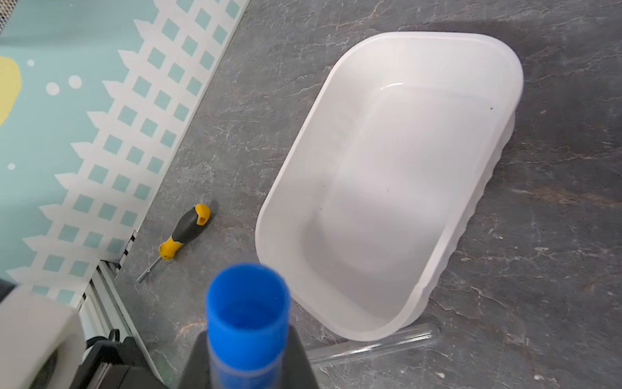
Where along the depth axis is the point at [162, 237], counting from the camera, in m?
Depth: 0.538 metres.
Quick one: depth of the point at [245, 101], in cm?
Approximately 53.0 centimetres.
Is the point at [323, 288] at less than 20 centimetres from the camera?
no
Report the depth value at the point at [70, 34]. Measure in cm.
Somewhere near 46.5 centimetres.
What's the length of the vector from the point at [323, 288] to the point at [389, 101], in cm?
Approximately 19.9 centimetres.
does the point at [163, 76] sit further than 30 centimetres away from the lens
yes
